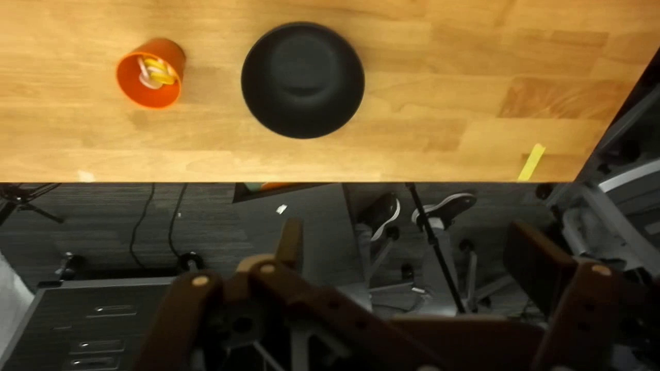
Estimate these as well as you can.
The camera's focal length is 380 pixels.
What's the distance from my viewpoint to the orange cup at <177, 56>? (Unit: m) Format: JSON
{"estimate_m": 0.507}
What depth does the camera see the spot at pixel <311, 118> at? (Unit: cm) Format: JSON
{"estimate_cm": 59.0}
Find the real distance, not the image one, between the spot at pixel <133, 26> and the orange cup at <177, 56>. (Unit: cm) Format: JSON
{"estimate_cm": 7.9}
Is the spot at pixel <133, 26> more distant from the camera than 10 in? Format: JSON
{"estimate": true}
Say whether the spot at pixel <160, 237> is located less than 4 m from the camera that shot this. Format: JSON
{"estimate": true}
